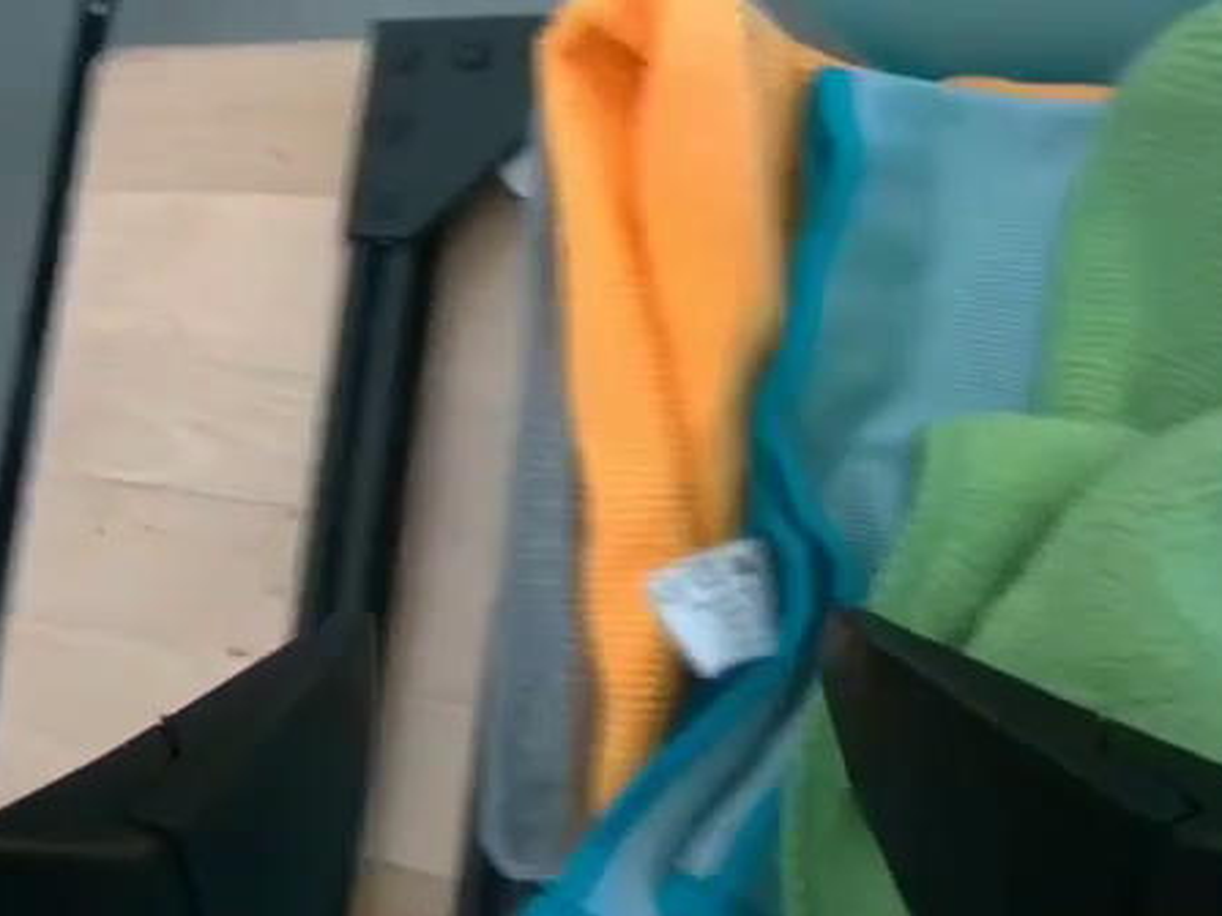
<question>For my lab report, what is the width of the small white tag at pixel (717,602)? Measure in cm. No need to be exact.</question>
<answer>2 cm</answer>
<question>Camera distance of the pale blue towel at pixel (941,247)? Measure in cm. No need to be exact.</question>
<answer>17 cm</answer>
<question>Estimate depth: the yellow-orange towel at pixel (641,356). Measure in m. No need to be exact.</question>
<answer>0.15 m</answer>
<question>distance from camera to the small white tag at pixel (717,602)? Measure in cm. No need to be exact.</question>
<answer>14 cm</answer>
